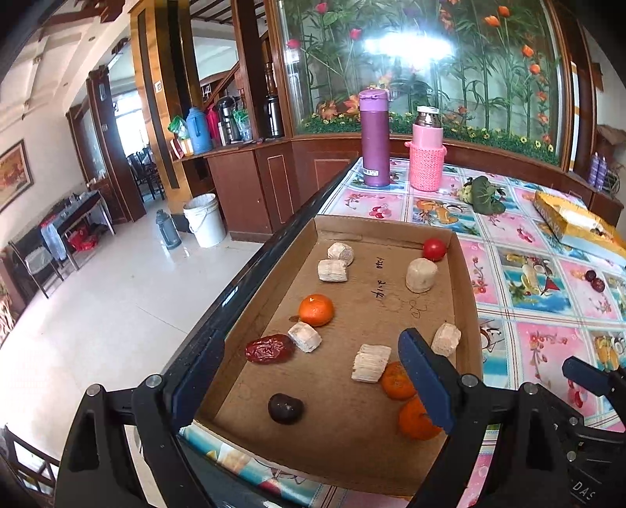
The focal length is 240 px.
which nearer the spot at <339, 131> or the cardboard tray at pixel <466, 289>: cardboard tray at pixel <466, 289>
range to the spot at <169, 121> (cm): 144.7
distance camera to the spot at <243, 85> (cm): 122.0
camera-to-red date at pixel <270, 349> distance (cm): 19.7
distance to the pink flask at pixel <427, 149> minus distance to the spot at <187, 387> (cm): 34.9
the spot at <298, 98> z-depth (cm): 125.3
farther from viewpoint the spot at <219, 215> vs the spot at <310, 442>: spot at <219, 215>
